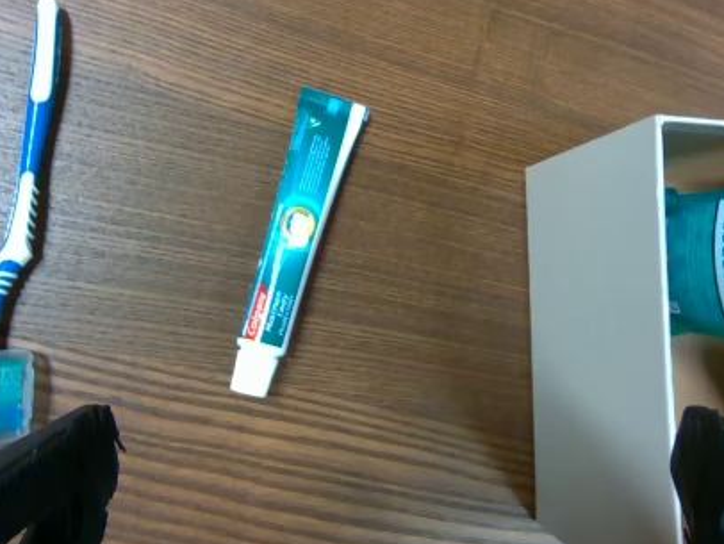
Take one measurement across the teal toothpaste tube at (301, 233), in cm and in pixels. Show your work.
Physical size ≈ 14.2 cm
Edge pixels: (260, 396), (336, 97)
Size in the image = √((336 - 260)² + (396 - 97)²) = 309 px
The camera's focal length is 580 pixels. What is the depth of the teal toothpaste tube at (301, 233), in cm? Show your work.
Distance from the camera = focal length × physical size / size in the image = 580 × 14.2 / 309 = 26.7 cm
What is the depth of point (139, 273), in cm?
25.3
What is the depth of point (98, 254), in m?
0.249
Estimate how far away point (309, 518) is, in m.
0.262
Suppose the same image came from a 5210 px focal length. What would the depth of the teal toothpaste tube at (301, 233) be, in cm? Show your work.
Distance from the camera = focal length × physical size / size in the image = 5210 × 14.2 / 309 = 239.4 cm
